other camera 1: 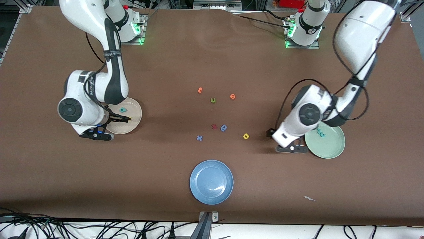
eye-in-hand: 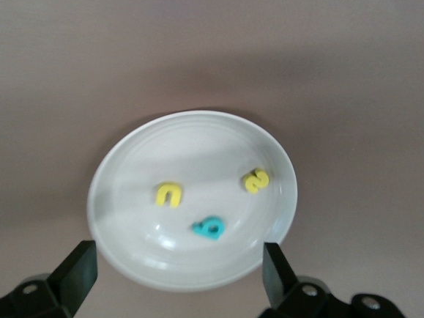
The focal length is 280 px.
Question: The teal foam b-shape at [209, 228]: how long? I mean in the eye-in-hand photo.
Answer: 0.034 m.

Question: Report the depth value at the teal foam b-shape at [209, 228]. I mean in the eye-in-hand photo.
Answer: 0.306 m.

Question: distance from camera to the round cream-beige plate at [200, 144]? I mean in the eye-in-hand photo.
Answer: 0.270 m.

